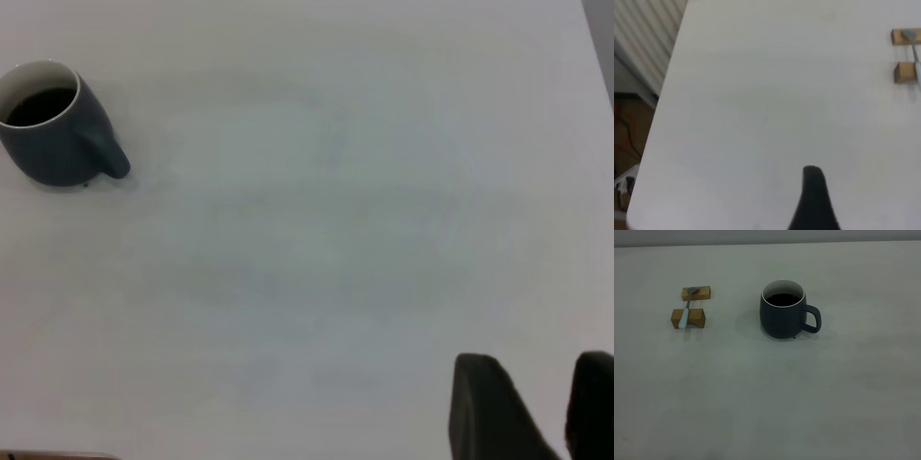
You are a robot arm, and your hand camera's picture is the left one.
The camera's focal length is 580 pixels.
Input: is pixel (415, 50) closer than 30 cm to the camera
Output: no
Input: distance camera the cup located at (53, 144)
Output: approx. 49.8 cm
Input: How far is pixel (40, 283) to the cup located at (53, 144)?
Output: approx. 11.9 cm
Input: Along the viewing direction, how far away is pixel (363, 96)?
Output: approx. 59.4 cm
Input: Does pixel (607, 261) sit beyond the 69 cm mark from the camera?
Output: no
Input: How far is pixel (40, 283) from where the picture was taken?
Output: approx. 49.2 cm
